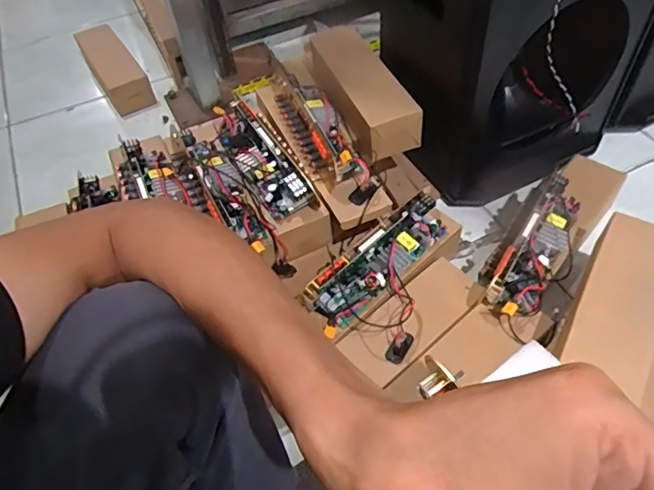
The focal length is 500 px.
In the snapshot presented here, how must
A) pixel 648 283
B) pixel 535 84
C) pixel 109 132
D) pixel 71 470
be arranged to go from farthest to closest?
pixel 109 132, pixel 535 84, pixel 648 283, pixel 71 470

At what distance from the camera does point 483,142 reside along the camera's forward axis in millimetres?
848

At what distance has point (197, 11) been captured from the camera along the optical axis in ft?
3.437

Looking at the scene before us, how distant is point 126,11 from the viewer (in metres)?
1.384

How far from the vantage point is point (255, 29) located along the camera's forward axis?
1.282 m

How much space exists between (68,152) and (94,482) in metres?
1.056

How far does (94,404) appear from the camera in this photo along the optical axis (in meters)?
0.245

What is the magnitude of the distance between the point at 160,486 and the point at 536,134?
2.741 feet

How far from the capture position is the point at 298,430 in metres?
0.188

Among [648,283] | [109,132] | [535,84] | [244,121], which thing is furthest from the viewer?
[109,132]

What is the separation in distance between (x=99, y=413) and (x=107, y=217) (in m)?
0.123

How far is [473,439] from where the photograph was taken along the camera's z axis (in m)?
0.151

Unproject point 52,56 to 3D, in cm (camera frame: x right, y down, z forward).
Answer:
(-69.3, -47.6, 126.7)

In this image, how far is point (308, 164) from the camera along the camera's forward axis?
32.13 inches

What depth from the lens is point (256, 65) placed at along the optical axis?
123.6cm

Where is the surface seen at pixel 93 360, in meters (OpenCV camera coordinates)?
(-0.114, 0.056, 0.246)

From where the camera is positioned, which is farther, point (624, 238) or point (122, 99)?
point (122, 99)

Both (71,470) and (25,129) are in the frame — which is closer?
(71,470)

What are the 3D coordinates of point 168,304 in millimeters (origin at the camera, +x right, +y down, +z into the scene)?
(-86, 32, 271)

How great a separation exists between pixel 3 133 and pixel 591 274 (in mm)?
1225

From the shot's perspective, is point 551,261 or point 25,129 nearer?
point 551,261

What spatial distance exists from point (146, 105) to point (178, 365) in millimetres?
1055

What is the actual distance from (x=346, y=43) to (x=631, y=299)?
588 millimetres
